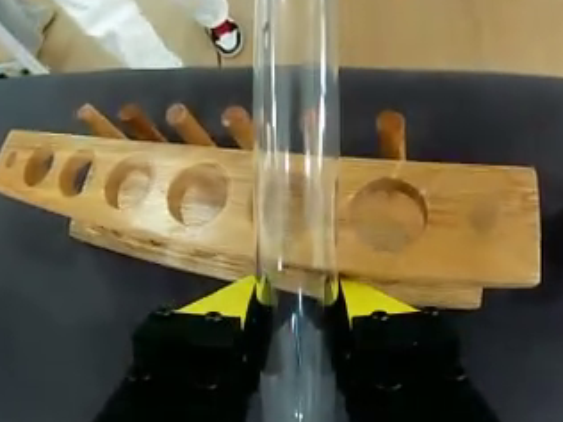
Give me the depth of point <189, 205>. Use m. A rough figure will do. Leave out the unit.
0.12
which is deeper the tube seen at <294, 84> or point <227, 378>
tube seen at <294, 84>
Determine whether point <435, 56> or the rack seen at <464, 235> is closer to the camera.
rack seen at <464, 235>
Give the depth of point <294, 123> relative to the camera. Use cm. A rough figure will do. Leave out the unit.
10
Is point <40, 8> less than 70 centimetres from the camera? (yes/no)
No
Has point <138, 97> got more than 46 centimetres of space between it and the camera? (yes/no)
No
